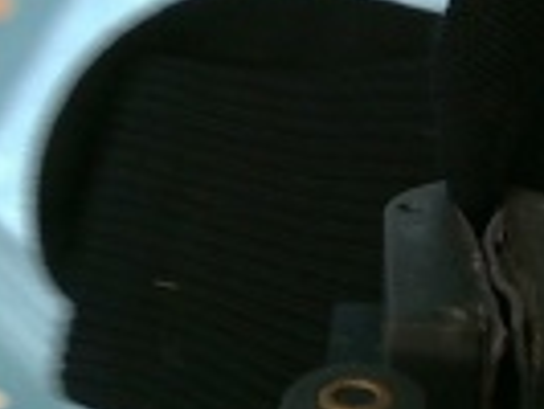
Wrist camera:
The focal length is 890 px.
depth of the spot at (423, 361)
7.6 centimetres
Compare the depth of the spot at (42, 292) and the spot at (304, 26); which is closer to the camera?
The spot at (304, 26)
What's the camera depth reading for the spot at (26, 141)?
24.3 centimetres
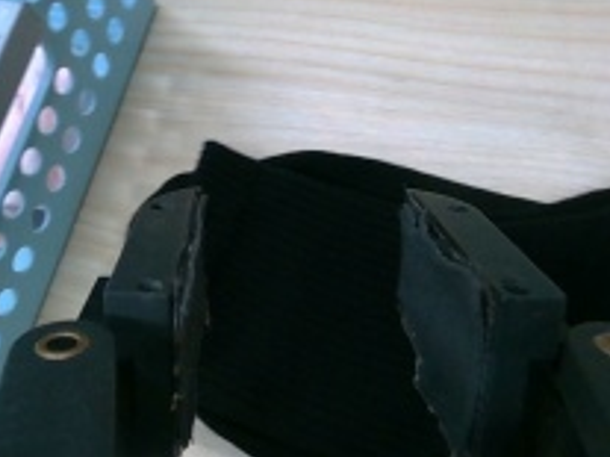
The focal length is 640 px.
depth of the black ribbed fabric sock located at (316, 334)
19.8 centimetres
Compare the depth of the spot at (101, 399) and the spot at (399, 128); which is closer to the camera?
The spot at (101, 399)
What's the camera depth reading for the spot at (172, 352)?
7.3 centimetres
